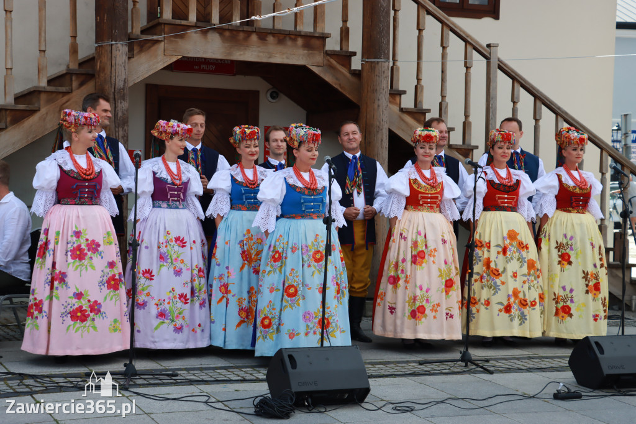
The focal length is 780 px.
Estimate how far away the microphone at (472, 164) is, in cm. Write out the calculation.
Edges: (465, 159), (482, 168)
True size across the line of sight ≈ 13.1 cm
Size in the image = sqrt((482 - 465)^2 + (168 - 159)^2) = 19 px
Depth = focal length * true size / size in the image = 780 * 13.1 / 19 = 537.8 cm
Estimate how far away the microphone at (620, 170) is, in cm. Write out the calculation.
Edges: (612, 161), (628, 177)
True size across the line of sight ≈ 16.7 cm
Size in the image = sqrt((628 - 612)^2 + (177 - 161)^2) = 23 px
Depth = focal length * true size / size in the image = 780 * 16.7 / 23 = 566.3 cm
